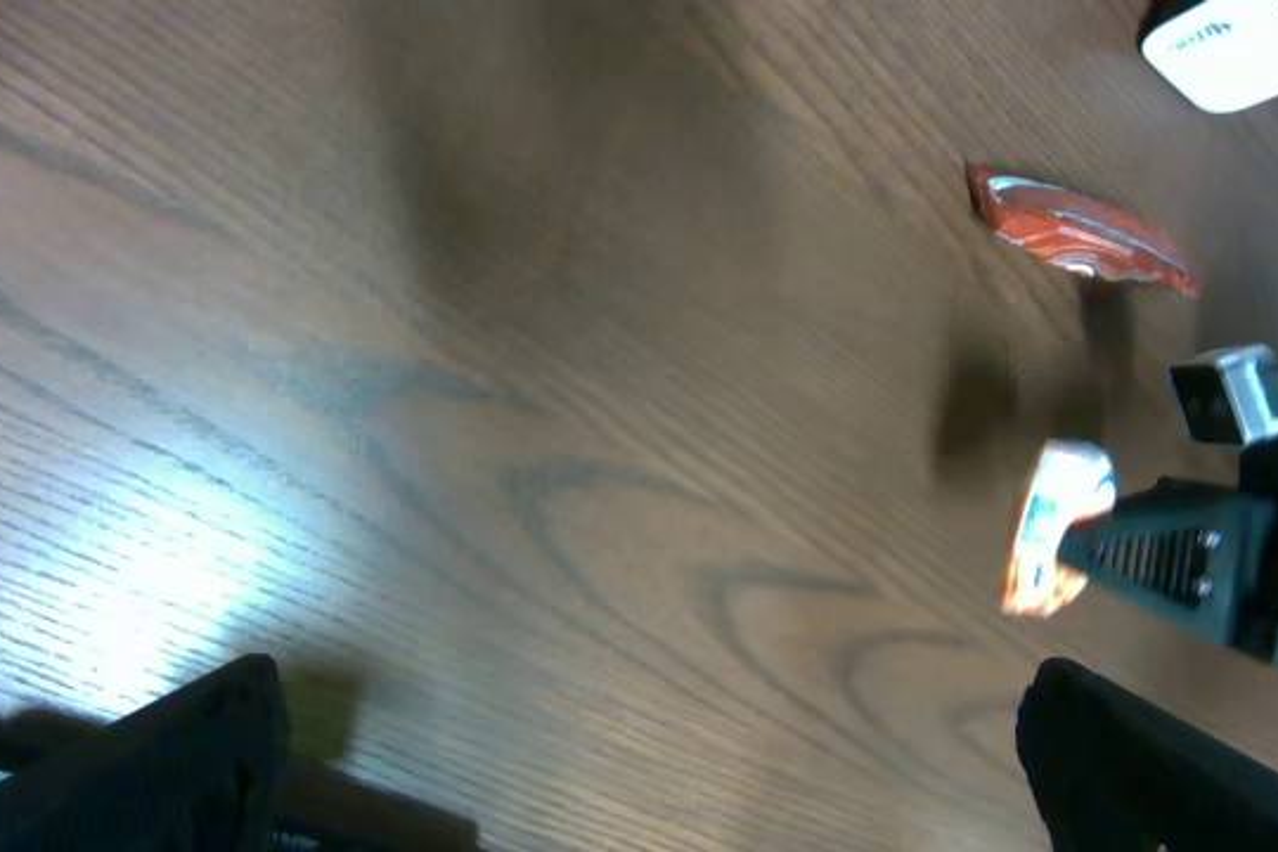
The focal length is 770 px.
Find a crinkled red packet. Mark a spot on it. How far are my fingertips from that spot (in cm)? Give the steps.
Where the fingertips would meet: at (642, 700), depth: about 9.5 cm
Crinkled red packet: at (1063, 226), depth: about 42.8 cm
Forward = object depth - fingertip depth = 42.8 - 9.5 = 33.3 cm
Right of the fingertips: about 23.3 cm
Down from the fingertips: about -14.7 cm
Distance = sqrt(forward^2 + right^2 + down^2) = sqrt(33.3^2 + 23.3^2 + (-14.7)^2) = 43.2 cm
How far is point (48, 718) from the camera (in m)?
0.294
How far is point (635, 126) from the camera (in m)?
0.352
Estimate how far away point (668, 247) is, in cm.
36.5
